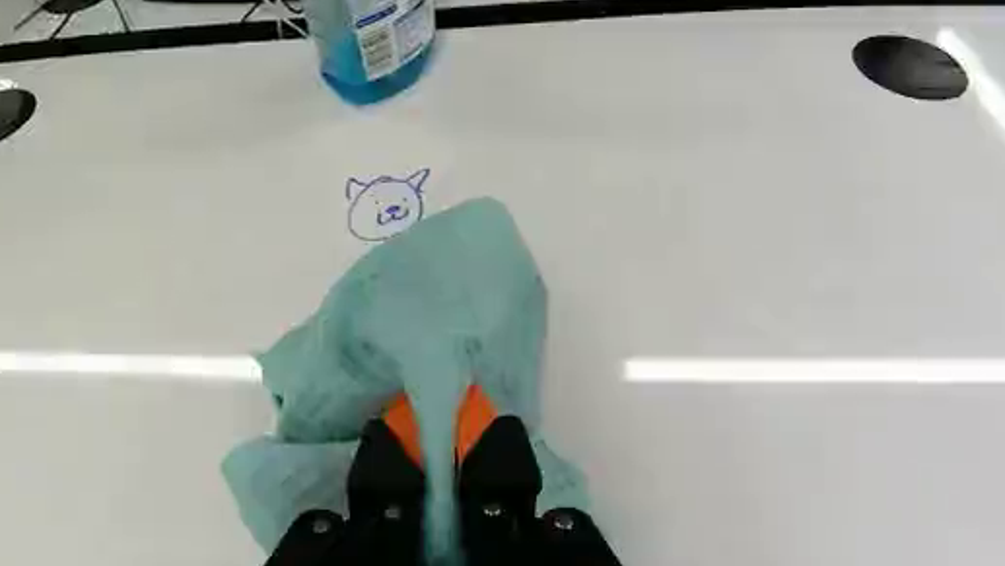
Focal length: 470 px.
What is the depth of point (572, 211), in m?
0.327
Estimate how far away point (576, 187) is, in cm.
33.7
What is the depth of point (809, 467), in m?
0.233
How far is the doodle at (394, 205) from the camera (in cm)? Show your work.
Real size ≈ 5.4 cm
Edges: (348, 211), (422, 202)
Apparent size = √((422 - 348)² + (211 - 202)²) = 75 px
Depth = focal length × real size / apparent size = 470 × 5.4 / 75 = 33.8 cm
